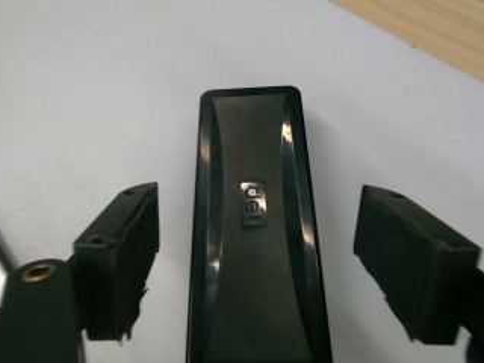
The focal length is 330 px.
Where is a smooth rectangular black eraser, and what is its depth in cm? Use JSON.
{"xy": [257, 322], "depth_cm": 11.2}
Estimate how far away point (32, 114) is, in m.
0.206
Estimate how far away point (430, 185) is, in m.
0.158
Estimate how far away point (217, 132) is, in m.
0.149
